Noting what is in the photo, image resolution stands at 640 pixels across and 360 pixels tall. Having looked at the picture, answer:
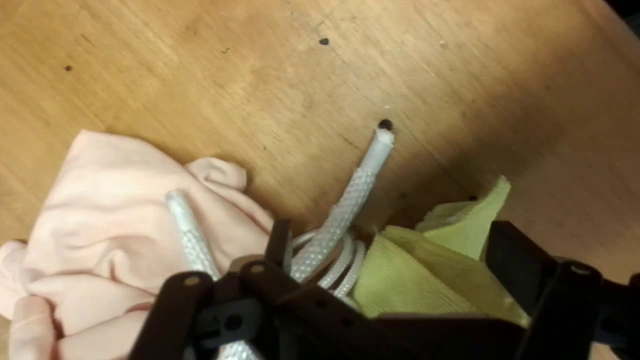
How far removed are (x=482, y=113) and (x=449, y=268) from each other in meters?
0.116

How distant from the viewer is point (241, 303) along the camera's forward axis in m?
0.110

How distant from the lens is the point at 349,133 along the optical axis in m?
0.251

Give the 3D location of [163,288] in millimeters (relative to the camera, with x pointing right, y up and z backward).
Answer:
(-45, -30, -104)

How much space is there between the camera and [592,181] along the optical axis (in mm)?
243

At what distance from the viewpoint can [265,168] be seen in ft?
0.843

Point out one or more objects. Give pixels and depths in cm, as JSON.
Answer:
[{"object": "pale pink cloth", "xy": [100, 210], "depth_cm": 23.0}, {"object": "yellow-green cloth", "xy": [414, 279], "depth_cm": 18.5}]

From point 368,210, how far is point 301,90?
9.5cm

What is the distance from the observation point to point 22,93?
26.3 centimetres

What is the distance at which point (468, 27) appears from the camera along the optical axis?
9.41 inches

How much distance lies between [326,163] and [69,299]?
0.174m

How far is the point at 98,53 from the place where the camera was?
0.844 feet

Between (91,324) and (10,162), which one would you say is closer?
(91,324)

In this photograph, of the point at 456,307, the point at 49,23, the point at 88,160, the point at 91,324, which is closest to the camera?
the point at 456,307

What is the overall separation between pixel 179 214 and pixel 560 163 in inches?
9.67

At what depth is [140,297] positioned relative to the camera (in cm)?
21.1

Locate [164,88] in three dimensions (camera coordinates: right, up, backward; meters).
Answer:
(-0.110, 0.065, -0.256)

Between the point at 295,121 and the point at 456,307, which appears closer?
the point at 456,307
